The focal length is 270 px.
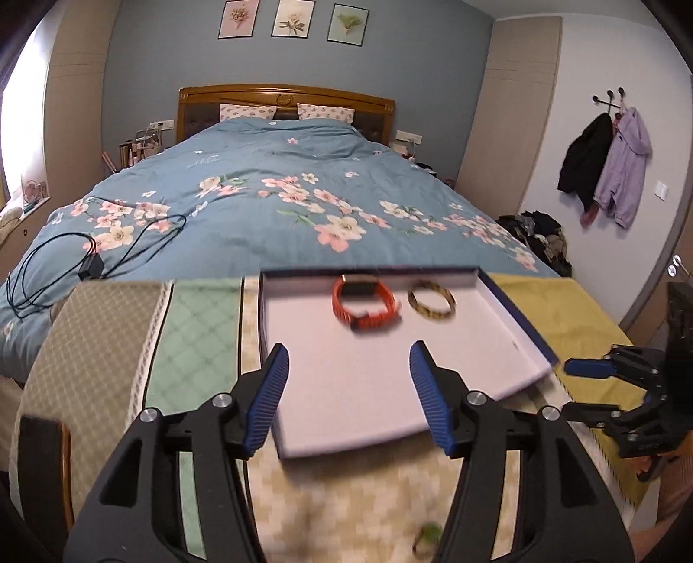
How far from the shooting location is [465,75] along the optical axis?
5.942 feet

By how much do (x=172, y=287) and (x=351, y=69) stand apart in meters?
2.279

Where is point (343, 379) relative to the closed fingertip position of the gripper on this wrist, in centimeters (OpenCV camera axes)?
(-0.4, 4.9, 8.3)

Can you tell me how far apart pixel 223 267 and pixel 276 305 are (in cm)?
19.0

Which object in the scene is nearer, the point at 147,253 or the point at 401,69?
the point at 147,253

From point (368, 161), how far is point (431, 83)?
140.2cm

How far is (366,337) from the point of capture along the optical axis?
255mm

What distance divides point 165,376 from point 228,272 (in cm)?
24.9

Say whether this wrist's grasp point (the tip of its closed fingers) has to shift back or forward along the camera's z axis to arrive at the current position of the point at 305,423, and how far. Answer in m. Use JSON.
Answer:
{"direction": "forward", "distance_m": 0.044}

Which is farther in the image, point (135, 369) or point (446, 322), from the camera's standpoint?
point (446, 322)

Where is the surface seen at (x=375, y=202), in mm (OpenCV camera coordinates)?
(89, -263, 881)

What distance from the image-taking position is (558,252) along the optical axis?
1325 millimetres

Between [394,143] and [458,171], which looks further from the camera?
[458,171]

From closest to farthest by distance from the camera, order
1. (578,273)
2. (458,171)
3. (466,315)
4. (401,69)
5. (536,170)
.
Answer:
1. (466,315)
2. (578,273)
3. (536,170)
4. (401,69)
5. (458,171)

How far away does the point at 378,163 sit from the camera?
135.7 cm

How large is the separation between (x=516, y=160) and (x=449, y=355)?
2.182m

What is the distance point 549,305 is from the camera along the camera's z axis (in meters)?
0.364

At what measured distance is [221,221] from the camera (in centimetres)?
48.2

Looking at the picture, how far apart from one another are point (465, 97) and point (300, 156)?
77.29 inches

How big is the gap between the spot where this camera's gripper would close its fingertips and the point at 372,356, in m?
0.115

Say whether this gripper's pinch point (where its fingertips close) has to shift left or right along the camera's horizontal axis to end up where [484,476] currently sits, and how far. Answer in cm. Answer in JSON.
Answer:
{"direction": "right", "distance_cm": 3.2}

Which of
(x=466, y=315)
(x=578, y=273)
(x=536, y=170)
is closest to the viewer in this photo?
(x=466, y=315)

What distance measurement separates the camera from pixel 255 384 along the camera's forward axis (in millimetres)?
85

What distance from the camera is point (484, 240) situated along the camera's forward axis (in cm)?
77.4

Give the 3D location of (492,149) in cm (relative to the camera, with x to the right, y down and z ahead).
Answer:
(129.0, -116.9, 194.0)

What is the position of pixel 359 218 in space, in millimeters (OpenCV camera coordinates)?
(26, -150, 650)

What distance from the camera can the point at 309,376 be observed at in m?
0.209
